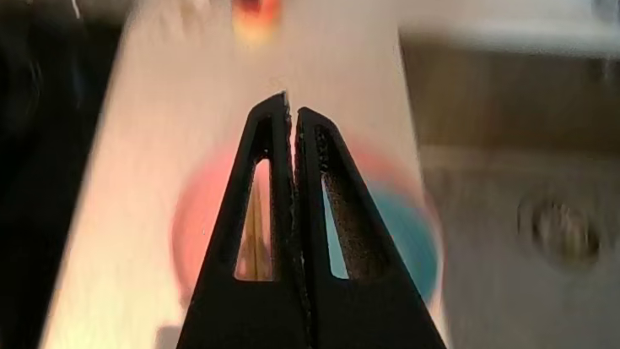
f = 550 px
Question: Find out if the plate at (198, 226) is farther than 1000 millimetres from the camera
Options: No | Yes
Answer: No

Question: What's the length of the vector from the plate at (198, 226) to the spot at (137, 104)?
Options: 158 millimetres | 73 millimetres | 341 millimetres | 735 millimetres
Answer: 158 millimetres

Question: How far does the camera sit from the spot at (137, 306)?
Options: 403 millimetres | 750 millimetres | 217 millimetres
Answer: 403 millimetres

